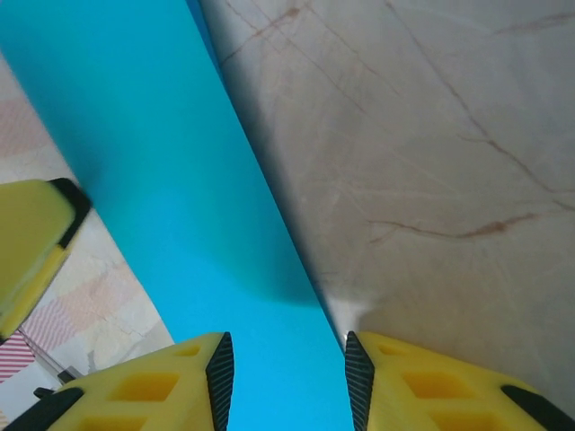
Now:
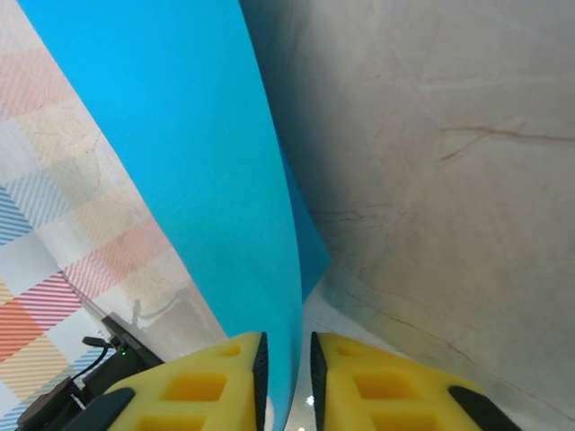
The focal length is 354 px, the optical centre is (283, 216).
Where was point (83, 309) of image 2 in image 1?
[36, 363]
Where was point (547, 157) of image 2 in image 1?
[437, 246]
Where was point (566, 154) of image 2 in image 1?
[448, 245]
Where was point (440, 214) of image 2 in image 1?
[373, 281]
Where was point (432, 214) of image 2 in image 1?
[367, 281]
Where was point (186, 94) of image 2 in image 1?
[172, 174]
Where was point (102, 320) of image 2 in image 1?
[58, 375]
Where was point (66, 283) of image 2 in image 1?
[21, 334]
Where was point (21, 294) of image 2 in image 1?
out of view
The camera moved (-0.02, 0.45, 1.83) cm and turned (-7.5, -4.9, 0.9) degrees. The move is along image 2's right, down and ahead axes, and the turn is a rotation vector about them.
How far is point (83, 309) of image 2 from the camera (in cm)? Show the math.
Same point in image 1: (36, 363)
Lens distortion: small
Without the rotation = (36, 363) rotated by (7.5, 4.9, -0.9) degrees = (90, 308)
Shift in x = 90 - 83 = 7 px, too small to triangulate
Depth by eye ≈ 67.1 cm
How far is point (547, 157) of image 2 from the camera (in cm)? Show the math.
Same point in image 1: (437, 246)
Lens distortion: small
Without the rotation = (437, 246) rotated by (7.5, 4.9, -0.9) degrees = (474, 197)
Shift in x = 474 - 547 = -73 px
Pixels from centre = 474 - 283 = 191 px
Depth = (focal length · move right - pixels from centre · move ahead) / shift = (354 · (-0.02) - 191 · 1.83) / (-73) = (-7.08 - 349.53) / (-73) = -356.61 / (-73) = 4.9 cm
